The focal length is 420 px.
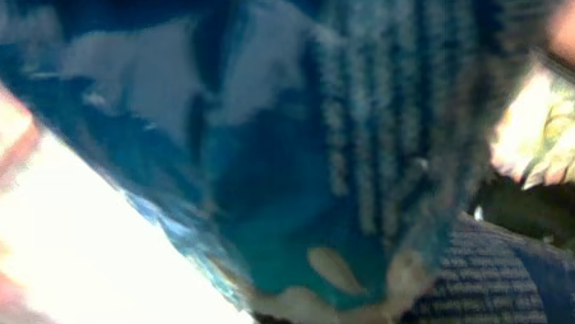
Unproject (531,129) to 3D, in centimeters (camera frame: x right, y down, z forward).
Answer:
(31.0, -4.1, 50.3)

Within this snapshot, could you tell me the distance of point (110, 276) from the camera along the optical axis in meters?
1.060

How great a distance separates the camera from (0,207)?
0.867 m

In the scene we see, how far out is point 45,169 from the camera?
837 mm

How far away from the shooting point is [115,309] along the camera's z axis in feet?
3.726

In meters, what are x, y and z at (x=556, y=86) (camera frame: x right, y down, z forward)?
(0.320, -0.090, 0.465)

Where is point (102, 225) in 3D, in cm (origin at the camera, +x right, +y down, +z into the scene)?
(-41.1, 14.0, 95.9)

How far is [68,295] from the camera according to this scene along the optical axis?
107.1cm

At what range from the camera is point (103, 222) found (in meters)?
0.957

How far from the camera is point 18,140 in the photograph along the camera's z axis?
784 millimetres

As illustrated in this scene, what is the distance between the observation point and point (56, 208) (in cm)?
90.5

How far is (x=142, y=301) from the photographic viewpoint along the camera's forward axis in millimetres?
1131
